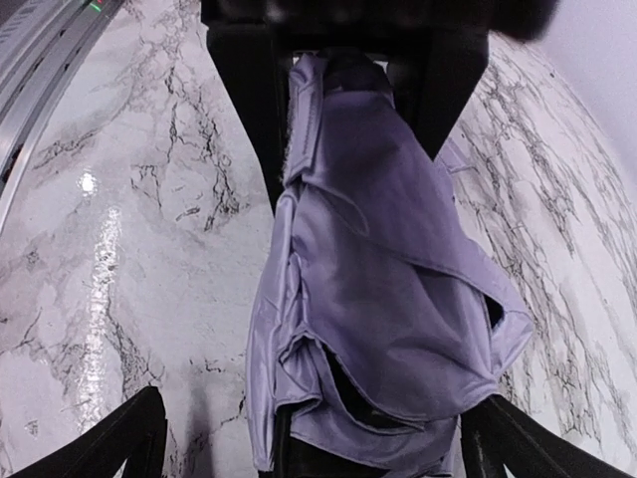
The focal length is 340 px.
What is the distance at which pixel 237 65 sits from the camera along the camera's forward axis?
0.088 meters

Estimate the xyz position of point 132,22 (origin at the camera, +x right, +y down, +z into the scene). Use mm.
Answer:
(-148, -178, 220)

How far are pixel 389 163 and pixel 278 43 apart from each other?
0.155 ft

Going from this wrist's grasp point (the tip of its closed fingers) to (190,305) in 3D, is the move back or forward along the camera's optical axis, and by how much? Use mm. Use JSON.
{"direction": "forward", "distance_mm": 42}

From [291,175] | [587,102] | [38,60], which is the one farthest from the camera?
[587,102]

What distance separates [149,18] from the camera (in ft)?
0.746

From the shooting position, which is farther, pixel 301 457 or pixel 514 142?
pixel 514 142

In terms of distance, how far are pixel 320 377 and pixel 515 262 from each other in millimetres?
183

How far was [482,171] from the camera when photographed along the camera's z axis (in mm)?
236

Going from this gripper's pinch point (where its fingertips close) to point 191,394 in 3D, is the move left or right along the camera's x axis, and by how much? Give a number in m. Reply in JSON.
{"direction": "left", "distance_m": 0.047}

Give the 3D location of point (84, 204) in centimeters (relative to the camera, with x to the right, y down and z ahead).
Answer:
(-11.0, -1.6, 14.2)

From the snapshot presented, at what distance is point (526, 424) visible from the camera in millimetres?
64

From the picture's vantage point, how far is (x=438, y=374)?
0.235 feet

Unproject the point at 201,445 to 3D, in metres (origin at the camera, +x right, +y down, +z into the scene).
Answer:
(-0.042, 0.080, 0.110)

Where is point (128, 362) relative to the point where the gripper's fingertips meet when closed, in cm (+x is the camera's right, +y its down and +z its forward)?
(-7.3, -0.2, 2.3)

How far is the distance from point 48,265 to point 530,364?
26.1cm

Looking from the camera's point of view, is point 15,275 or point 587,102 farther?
point 587,102

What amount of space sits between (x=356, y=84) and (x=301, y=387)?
8.4cm

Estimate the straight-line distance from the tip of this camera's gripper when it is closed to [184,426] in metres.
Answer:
0.057

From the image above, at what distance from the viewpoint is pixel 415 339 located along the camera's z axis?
0.072m

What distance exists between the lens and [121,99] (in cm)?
17.8

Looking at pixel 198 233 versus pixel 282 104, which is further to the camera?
pixel 198 233

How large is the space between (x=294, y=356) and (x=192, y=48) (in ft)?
0.759

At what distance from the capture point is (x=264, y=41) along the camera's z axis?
0.273 ft

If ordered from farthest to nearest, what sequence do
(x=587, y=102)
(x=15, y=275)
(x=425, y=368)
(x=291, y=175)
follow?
(x=587, y=102)
(x=15, y=275)
(x=291, y=175)
(x=425, y=368)

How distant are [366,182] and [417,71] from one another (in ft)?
0.139

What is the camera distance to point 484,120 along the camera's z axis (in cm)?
27.7
